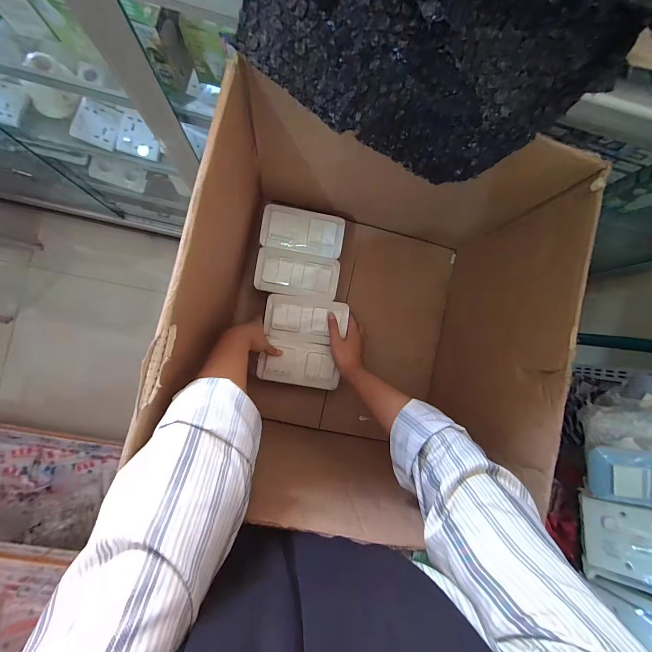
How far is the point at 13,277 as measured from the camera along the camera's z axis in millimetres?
1356

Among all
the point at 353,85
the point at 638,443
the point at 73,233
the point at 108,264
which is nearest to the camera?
the point at 353,85

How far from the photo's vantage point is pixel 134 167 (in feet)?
2.96

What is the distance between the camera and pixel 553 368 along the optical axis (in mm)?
364

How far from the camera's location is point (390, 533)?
328 mm

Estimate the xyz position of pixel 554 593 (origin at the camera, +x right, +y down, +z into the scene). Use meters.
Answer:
(0.135, 0.158, 0.188)

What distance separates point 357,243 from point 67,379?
5.222 feet

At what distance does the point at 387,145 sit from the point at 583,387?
0.72 meters

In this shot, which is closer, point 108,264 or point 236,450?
point 236,450

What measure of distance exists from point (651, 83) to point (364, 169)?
0.39 m

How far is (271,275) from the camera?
582 mm

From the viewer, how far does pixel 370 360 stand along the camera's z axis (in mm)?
707

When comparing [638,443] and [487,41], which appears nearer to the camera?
[487,41]

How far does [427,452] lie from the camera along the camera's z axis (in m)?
0.34

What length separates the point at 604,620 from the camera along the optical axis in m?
0.17

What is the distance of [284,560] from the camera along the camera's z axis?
0.828ft

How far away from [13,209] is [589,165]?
1.81 m

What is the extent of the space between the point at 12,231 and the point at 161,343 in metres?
1.54

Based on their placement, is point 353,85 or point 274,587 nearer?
point 274,587

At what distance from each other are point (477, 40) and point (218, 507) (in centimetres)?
41.9

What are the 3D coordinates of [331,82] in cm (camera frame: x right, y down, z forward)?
(0.6, -24.8, 32.6)

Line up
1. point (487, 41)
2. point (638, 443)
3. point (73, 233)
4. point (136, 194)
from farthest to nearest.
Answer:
point (73, 233), point (136, 194), point (638, 443), point (487, 41)

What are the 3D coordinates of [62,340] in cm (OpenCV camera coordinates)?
(-121.3, 6.5, 148.4)
